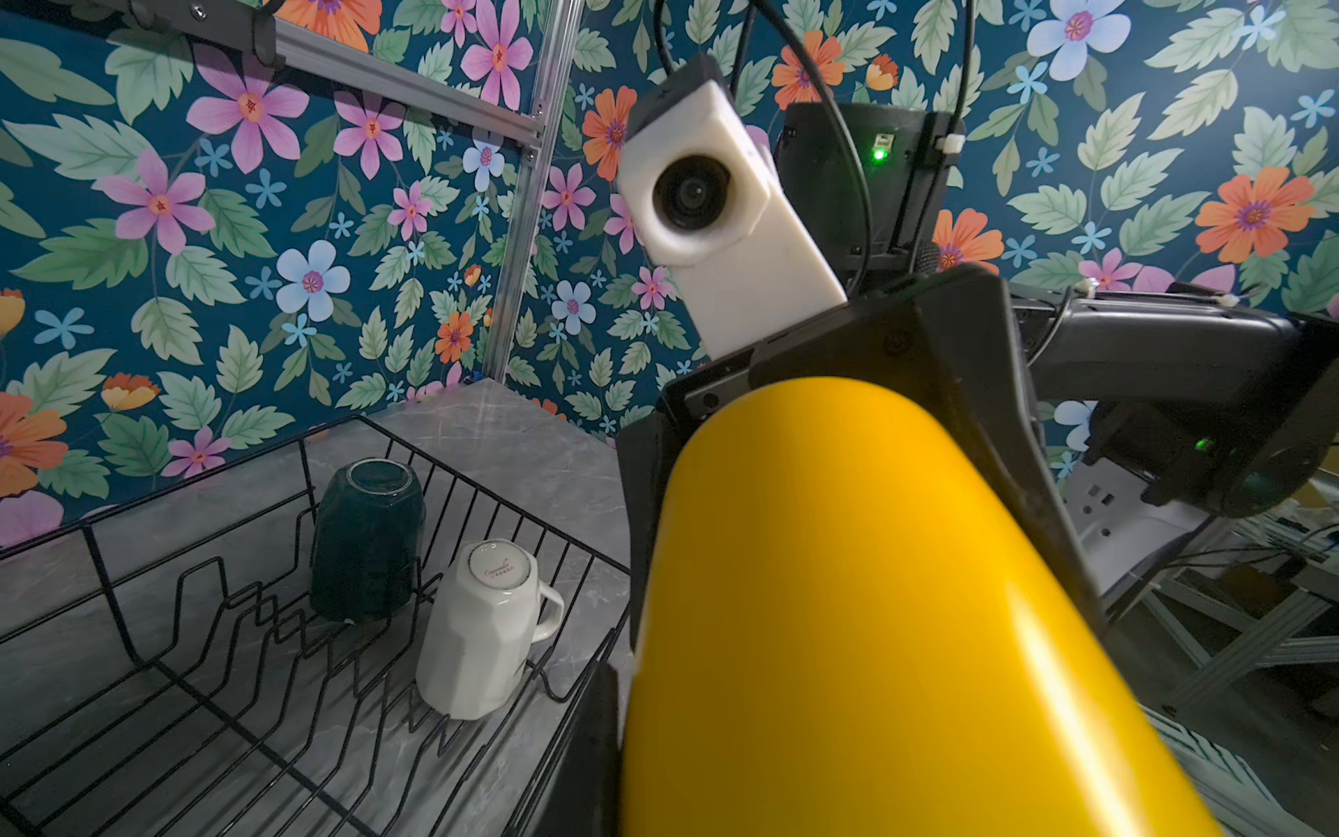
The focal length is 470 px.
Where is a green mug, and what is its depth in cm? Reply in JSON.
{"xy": [369, 515], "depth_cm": 36.3}
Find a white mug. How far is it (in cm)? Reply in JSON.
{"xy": [490, 591], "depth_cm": 33.1}
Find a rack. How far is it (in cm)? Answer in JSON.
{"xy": [202, 710], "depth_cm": 32.9}
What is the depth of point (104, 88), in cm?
34.0
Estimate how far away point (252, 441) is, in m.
0.55
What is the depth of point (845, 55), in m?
0.61
